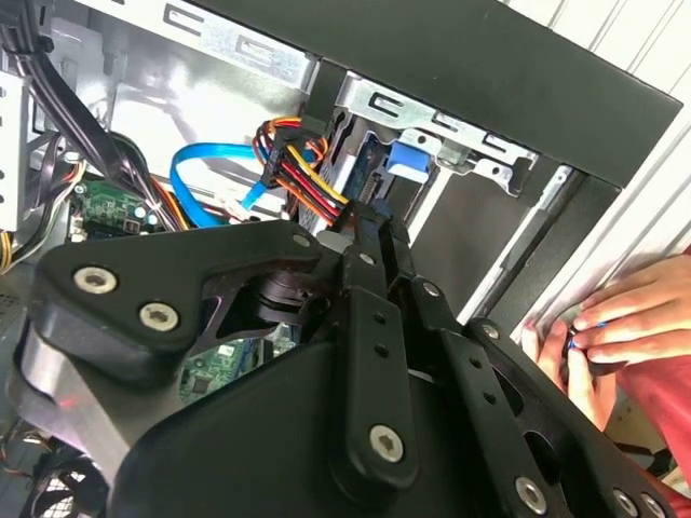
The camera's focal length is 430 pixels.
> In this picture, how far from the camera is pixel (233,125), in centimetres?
31.3 cm.
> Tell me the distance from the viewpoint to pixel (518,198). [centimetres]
17.6 cm.
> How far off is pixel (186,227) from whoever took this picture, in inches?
10.7 in.
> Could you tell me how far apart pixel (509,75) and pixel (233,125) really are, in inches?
8.6 in.
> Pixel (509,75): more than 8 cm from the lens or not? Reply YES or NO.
YES.
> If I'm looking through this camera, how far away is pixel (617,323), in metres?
0.397 m.
